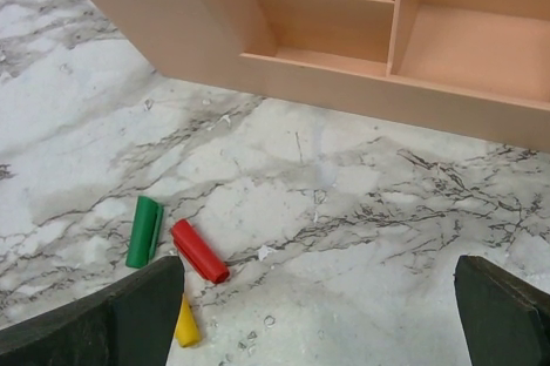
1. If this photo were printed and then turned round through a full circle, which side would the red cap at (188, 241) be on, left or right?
Left.
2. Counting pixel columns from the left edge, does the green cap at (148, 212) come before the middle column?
Yes.
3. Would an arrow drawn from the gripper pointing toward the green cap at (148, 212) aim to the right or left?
Left.
